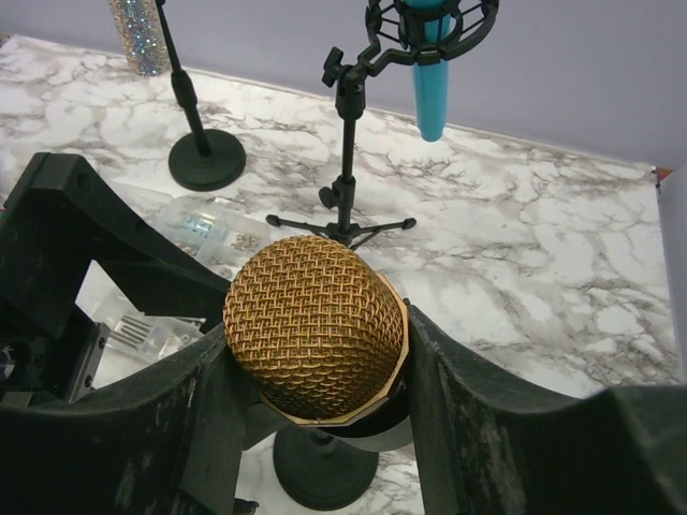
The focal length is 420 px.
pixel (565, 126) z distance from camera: 64.7 cm
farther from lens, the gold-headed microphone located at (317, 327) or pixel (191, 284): pixel (191, 284)
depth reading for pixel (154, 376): 8.7 cm
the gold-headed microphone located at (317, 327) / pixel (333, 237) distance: 39.0 cm
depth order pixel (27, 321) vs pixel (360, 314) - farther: pixel (27, 321)
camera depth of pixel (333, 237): 49.6 cm
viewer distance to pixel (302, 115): 67.4 cm
